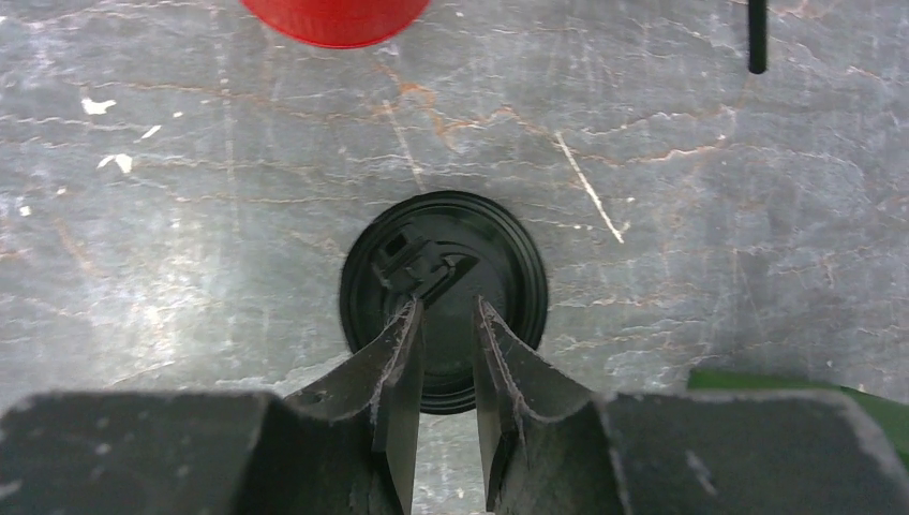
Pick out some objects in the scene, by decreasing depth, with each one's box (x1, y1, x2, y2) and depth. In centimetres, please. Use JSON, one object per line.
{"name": "black stick", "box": [748, 0, 768, 74], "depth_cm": 24.5}
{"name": "black plastic lid", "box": [340, 191, 548, 414], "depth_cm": 20.1}

